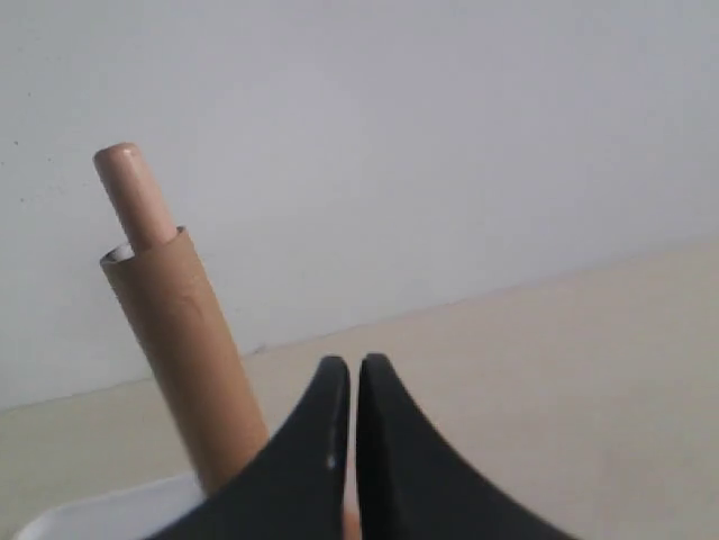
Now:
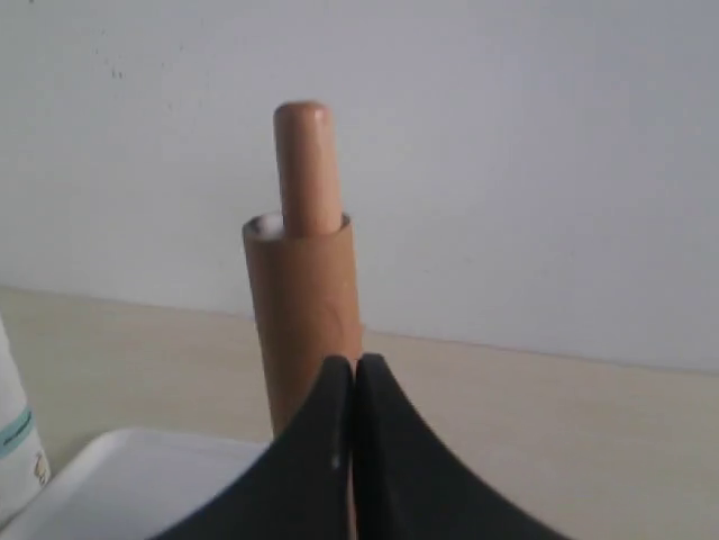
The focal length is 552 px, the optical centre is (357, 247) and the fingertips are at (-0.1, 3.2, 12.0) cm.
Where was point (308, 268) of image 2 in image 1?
[159, 272]
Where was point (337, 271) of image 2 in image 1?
[184, 268]
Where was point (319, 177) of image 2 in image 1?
[144, 199]
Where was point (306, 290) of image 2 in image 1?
[164, 290]
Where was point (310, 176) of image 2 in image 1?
[137, 200]
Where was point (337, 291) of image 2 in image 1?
[190, 285]
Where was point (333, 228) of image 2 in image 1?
[170, 237]
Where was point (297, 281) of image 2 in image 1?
[154, 285]
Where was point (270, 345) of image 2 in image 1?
[151, 348]
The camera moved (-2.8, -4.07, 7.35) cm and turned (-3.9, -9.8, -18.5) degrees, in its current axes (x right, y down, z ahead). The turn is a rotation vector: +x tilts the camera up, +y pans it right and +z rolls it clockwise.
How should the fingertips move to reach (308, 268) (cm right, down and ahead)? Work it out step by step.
Same point in image 1: (159, 272)
Lens distortion: small
Without the rotation = (159, 272) rotated by (3.9, 9.8, 18.5) degrees = (267, 188)
Shift in y = 188 - 268 = -80 px
Pixels from centre = 188 - 247 = -59 px
Depth = (focal length * move down - pixels from centre * move ahead) / shift = (552 * (-4.07) - (-59) * 7.35) / (-80) = (-2246.64 - (-433.65)) / (-80) = -1812.99 / (-80) = 22.7 cm
Right of the camera = (x - centre x) * depth / focal length = (308 - 357) * 22.7 / 552 = -2.0 cm
Down from the camera = (y - centre y) * depth / focal length = (268 - 247) * 22.7 / 552 = 0.9 cm
From the fingertips = (right, down, depth) - fingertips = (-2.0, 0.9, 22.7) - (-0.1, 3.2, 12.0) = (-1.9, -2.3, 10.7) cm
Between the fingers? no
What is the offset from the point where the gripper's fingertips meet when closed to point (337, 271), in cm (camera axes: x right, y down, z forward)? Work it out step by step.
Same point in image 1: (184, 268)
Lens distortion: small
Without the rotation = (184, 268) rotated by (3.9, 9.8, 18.5) degrees = (290, 192)
Shift in y = 192 - 271 = -79 px
Pixels from centre = 192 - 247 = -55 px
Depth = (focal length * move down - pixels from centre * move ahead) / shift = (552 * (-4.07) - (-55) * 7.35) / (-79) = (-2246.64 - (-404.25)) / (-79) = -1842.39 / (-79) = 23.3 cm
Right of the camera = (x - centre x) * depth / focal length = (337 - 357) * 23.3 / 552 = -0.8 cm
Down from the camera = (y - centre y) * depth / focal length = (271 - 247) * 23.3 / 552 = 1.0 cm
From the fingertips = (right, down, depth) - fingertips = (-0.8, 1.0, 23.3) - (-0.1, 3.2, 12.0) = (-0.7, -2.2, 11.3) cm
Between the fingers? no
